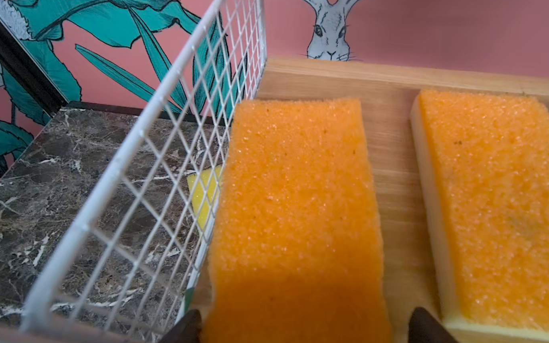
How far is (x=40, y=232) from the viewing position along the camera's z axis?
0.421 m

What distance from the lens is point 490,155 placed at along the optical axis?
0.385ft

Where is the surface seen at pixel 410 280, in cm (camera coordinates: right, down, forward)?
(5.9, 4.4, 11.0)

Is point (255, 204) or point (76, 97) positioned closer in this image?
point (255, 204)

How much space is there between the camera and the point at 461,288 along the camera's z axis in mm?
90

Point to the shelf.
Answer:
[397, 186]

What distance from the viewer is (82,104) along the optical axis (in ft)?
1.944

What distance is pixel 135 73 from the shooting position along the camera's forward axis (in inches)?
20.13

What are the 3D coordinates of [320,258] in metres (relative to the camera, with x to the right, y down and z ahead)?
(0.018, 0.031, 0.101)

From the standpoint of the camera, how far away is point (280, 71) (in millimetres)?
198

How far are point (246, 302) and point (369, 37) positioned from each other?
1.287 ft

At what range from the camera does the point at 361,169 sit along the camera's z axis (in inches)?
4.79

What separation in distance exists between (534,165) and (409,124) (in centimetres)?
6.5

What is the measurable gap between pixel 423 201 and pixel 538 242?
0.150 ft

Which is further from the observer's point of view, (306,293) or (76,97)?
(76,97)

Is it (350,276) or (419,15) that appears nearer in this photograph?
(350,276)

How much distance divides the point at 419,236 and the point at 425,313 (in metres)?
0.044

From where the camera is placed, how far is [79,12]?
441 mm

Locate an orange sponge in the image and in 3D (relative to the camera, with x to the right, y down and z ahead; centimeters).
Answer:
(297, 228), at (1.0, 2.2, 10.9)
